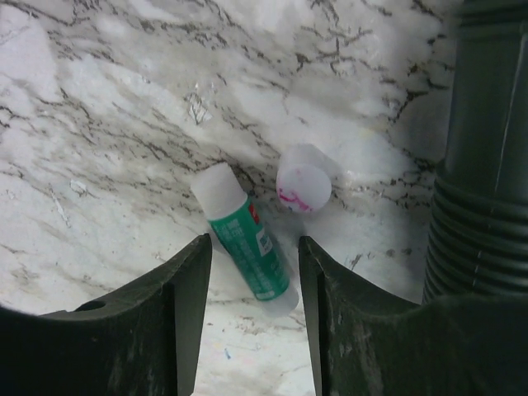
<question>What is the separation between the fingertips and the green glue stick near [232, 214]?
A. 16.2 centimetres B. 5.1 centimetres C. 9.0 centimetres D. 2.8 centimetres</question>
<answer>D</answer>
